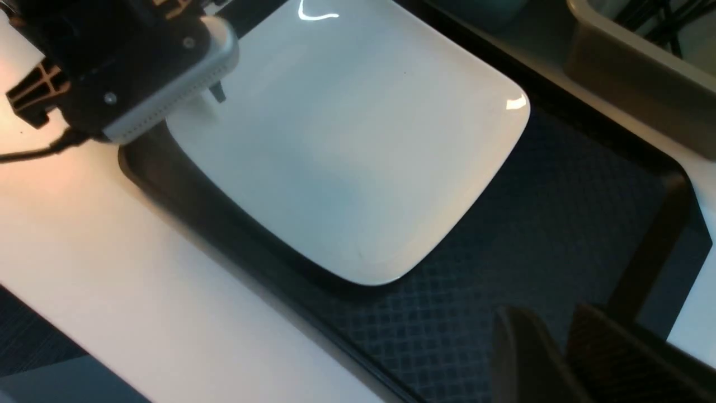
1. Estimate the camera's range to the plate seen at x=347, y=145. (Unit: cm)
41.9 centimeters
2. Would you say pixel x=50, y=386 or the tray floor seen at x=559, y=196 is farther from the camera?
The tray floor seen at x=559, y=196
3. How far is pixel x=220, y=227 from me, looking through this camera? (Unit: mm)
386 millimeters
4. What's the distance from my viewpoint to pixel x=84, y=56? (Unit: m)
0.245 meters
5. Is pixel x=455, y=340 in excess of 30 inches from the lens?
No
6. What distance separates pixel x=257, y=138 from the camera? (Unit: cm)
41.6 centimeters
